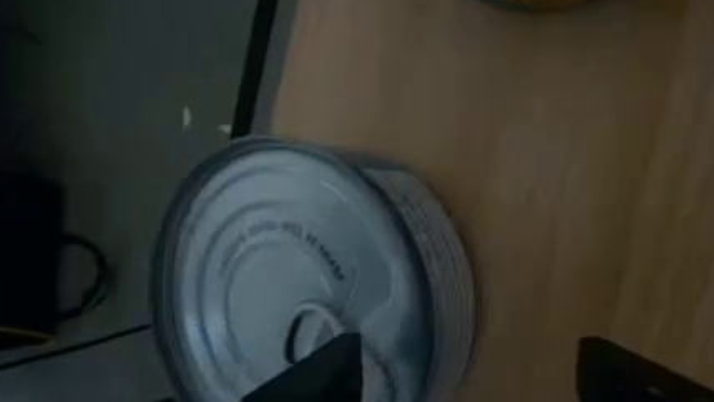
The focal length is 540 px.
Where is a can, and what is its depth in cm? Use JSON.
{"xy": [311, 253], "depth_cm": 12.0}
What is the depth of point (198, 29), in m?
1.572
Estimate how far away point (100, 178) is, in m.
1.855
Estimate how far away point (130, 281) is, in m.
1.820
